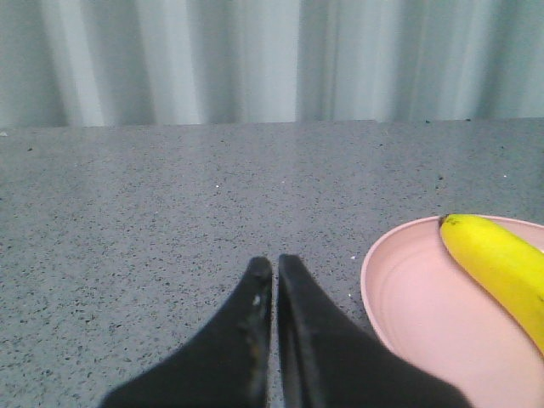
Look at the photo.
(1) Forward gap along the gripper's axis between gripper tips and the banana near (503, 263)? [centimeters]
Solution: Roughly 14.5 centimeters
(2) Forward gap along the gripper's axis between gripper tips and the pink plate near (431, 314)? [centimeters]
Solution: Roughly 14.1 centimeters
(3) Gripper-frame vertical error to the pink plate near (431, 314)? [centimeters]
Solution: Down by 11.2 centimeters
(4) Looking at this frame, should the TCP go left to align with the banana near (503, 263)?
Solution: Nope
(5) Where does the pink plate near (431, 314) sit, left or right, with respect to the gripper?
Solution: Right
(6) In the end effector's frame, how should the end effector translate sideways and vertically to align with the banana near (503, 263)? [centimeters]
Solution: Right by 15.5 centimeters, then down by 7.3 centimeters
